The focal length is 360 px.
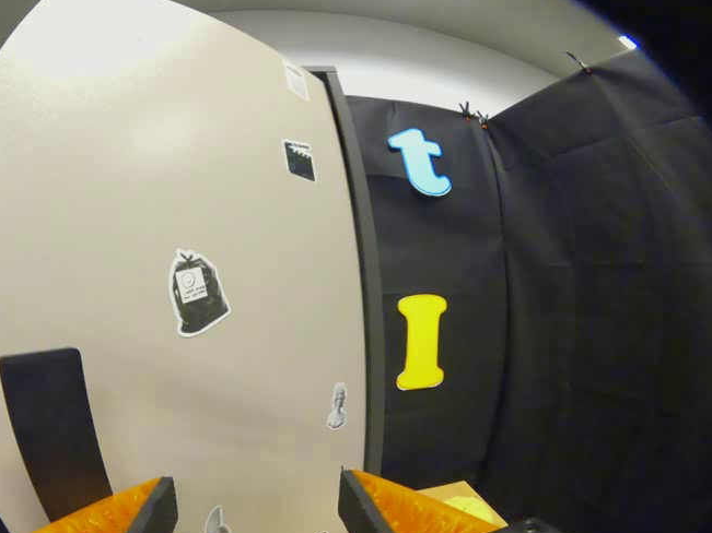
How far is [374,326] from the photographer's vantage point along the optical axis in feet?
1.134

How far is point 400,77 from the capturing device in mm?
1105

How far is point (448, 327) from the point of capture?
3.100 ft

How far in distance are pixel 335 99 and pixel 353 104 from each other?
0.687 meters

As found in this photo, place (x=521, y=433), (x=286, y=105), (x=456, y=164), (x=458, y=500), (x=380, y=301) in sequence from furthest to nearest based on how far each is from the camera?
(x=456, y=164) > (x=521, y=433) > (x=458, y=500) > (x=380, y=301) > (x=286, y=105)

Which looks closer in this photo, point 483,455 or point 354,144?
point 354,144

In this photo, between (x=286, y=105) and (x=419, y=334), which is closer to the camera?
(x=286, y=105)

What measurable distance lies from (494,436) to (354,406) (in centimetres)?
89.2

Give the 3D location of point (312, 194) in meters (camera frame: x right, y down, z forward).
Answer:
(-0.034, -0.069, 0.294)

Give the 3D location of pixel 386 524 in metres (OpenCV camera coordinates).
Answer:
(0.018, 0.091, 0.085)

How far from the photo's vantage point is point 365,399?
340mm

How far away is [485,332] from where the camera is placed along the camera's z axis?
973mm

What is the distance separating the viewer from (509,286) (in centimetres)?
100.4

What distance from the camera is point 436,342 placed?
93.1 cm

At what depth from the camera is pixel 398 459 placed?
0.874 meters

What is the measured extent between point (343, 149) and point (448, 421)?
894 millimetres

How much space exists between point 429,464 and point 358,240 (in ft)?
2.974

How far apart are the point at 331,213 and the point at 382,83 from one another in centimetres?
101.3

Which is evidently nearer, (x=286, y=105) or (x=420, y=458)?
(x=286, y=105)

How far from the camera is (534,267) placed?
0.917m

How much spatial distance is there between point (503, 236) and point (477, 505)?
0.819 metres

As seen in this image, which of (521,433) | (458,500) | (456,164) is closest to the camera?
(458,500)

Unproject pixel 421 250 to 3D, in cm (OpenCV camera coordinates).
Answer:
(18.0, -5.1, 94.8)
